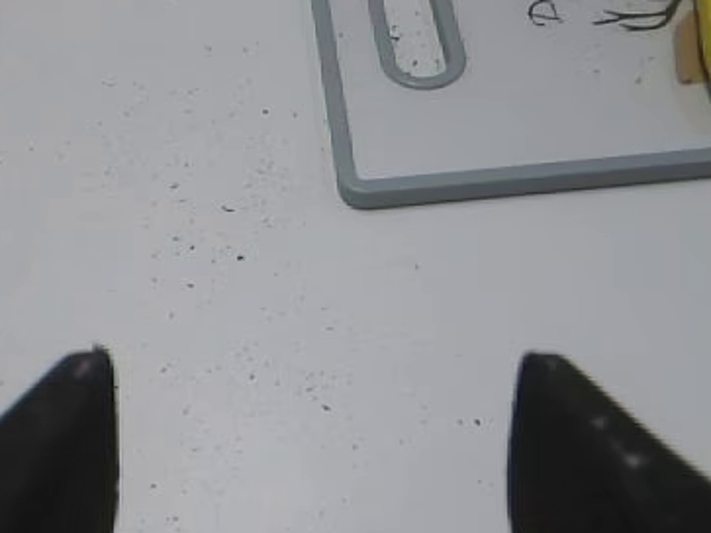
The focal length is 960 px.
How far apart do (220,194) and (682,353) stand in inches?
7.57

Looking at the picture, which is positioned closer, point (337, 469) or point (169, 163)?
point (337, 469)

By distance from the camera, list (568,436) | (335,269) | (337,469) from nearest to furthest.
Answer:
(568,436)
(337,469)
(335,269)

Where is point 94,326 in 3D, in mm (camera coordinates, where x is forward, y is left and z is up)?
(373, 101, -23)

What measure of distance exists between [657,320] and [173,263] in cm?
18.9

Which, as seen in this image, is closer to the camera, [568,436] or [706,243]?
[568,436]

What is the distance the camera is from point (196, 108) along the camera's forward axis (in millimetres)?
434

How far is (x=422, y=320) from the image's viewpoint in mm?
377

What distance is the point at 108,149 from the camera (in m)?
0.42

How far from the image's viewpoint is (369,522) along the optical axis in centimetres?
33.5

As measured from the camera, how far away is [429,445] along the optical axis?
1.148 feet

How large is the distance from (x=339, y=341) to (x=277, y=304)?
2.9 cm

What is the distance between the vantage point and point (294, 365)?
0.36m

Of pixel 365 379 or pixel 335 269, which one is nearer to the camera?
pixel 365 379

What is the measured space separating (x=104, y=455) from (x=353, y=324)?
0.26 m

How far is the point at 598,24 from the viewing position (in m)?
0.46

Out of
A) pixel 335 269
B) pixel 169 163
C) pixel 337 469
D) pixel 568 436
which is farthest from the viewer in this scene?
pixel 169 163

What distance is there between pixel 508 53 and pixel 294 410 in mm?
199

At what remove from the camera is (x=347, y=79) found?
17.25 inches

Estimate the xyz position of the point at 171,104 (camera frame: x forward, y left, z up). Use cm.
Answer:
(43.6, 8.5, 7.4)

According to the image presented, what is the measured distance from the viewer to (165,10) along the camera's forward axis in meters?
0.47

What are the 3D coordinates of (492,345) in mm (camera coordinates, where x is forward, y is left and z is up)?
(371, -51, -29)

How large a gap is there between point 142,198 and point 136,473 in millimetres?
120
